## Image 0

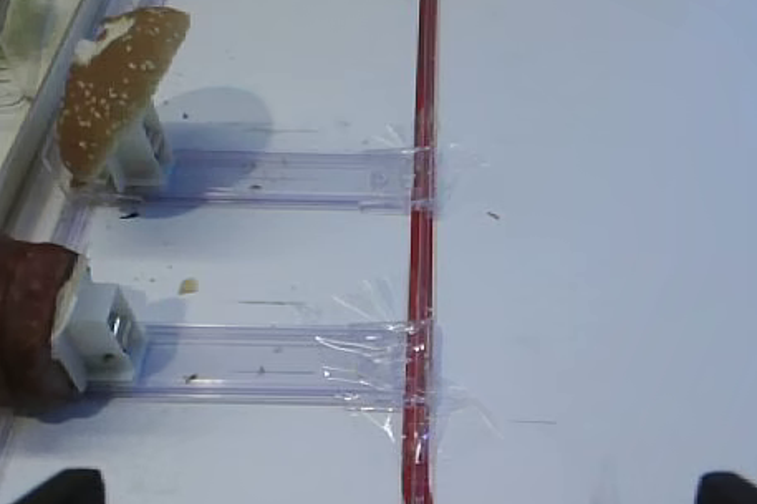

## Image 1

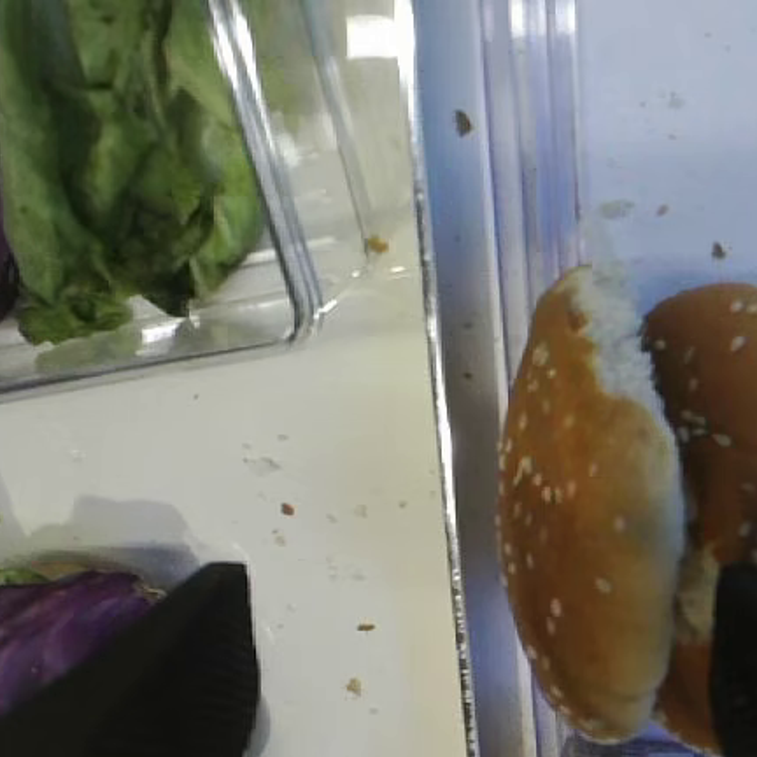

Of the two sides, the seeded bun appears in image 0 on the left.
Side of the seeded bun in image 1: right.
